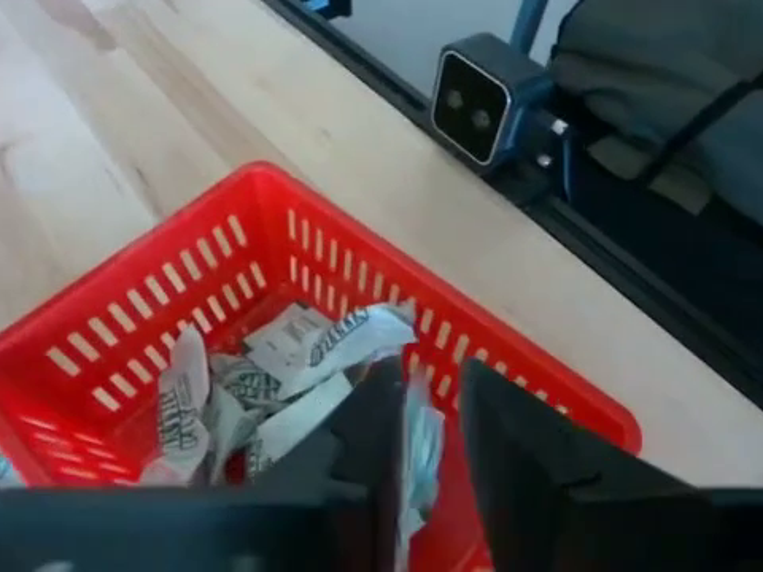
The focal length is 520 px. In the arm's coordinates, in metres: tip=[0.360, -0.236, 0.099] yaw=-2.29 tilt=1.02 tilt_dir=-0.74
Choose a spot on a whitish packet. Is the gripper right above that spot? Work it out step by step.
Whitish packet: pixel (369, 336)
Where the gripper would land: (413, 486)
Error right in the image: about -0.015 m
Error up in the image: about 0.038 m
Image right, in the arm's axes = (cos(yaw), sin(yaw)) = (cos(-2.29), sin(-2.29)) = (-0.659, -0.752)
Image up, in the arm's axes = (-sin(yaw), cos(yaw)) = (0.752, -0.659)
Move = error right * image right + error up * image up = -0.015 * (-0.659, -0.752) + 0.038 * (0.752, -0.659) = (0.038, -0.014) m
New position = tip + move = (0.360, -0.236) + (0.038, -0.014) = (0.398, -0.250) m
Length of the move = sqrt(0.038^2 + (-0.014)^2) = 0.040 m
Lined up (within 0.02 m)? 0.040 >= 0.02, so no
